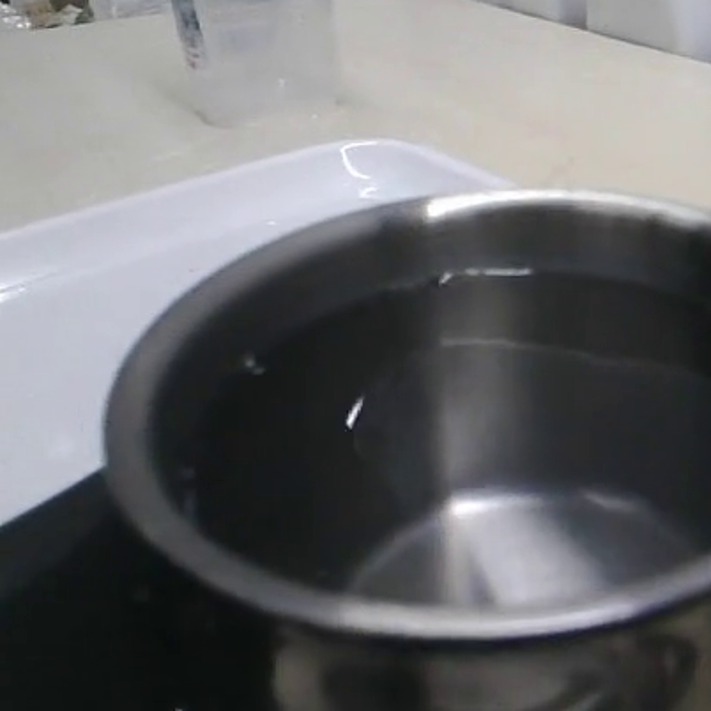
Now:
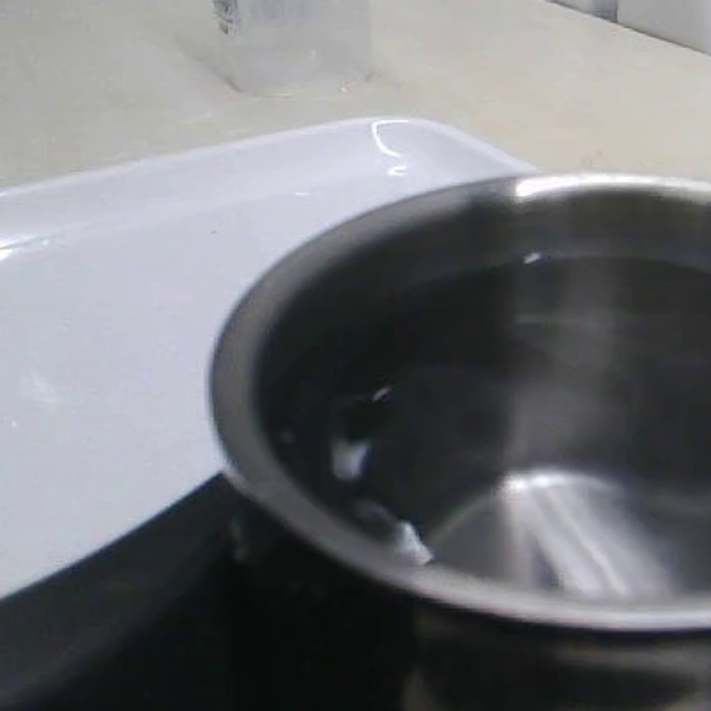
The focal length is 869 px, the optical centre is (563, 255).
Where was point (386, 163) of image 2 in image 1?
[356, 186]
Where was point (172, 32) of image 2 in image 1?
[143, 70]
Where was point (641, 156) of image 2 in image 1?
[612, 161]
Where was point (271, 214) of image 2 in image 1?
[244, 245]
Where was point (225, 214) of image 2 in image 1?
[198, 248]
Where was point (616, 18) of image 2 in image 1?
[585, 25]
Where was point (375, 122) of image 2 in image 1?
[344, 146]
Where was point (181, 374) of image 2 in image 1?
hidden
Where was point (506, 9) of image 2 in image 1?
[476, 24]
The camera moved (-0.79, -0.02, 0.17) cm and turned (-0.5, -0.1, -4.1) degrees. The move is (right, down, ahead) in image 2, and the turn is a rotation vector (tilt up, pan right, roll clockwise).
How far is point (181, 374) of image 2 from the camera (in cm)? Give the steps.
Match in image 1: hidden, so can't triangulate
Depth by eye ~ 20.8 cm
